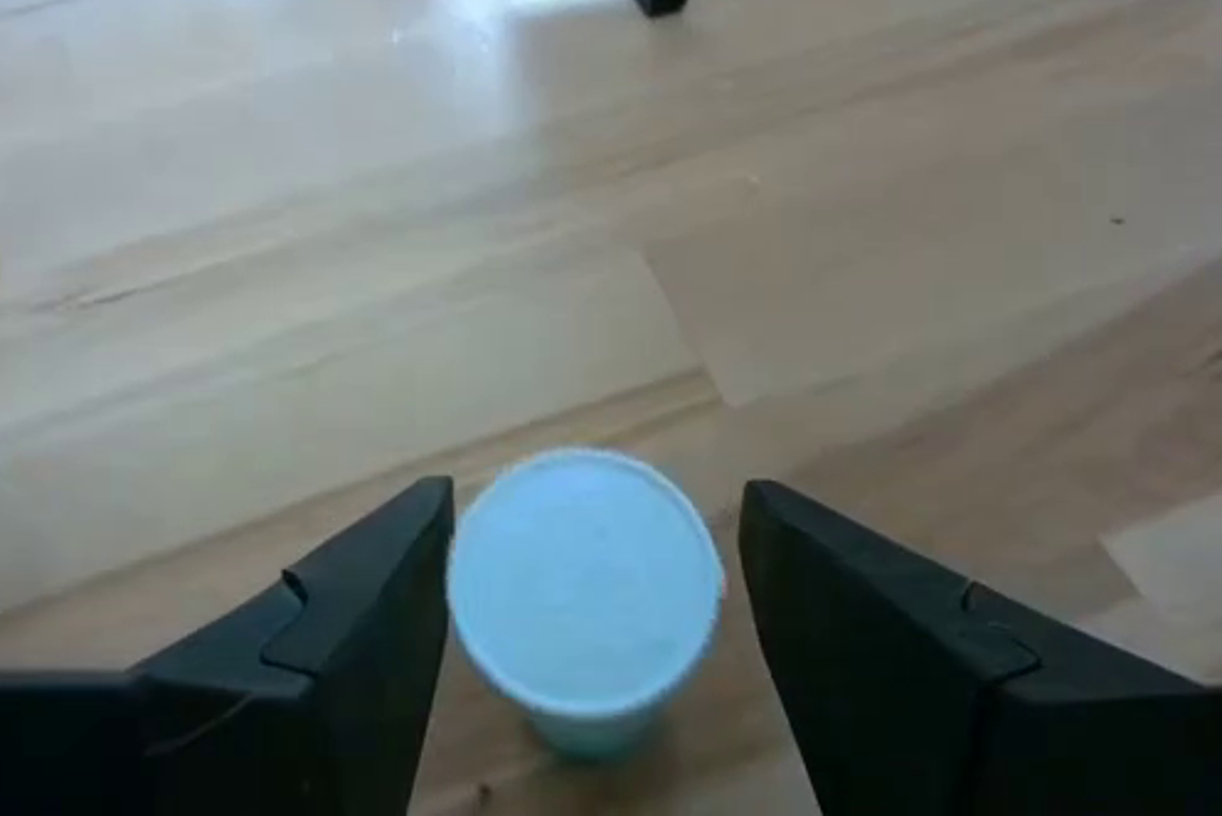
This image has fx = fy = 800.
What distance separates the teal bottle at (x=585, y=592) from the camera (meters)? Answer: 0.073
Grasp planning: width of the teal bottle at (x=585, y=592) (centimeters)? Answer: 2.5
